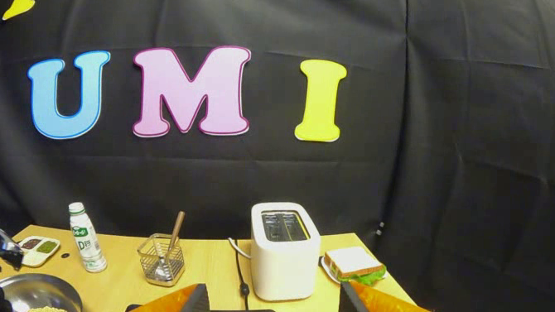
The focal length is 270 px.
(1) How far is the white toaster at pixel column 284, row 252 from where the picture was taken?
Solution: 457 millimetres
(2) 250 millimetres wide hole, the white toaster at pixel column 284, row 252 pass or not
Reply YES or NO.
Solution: YES
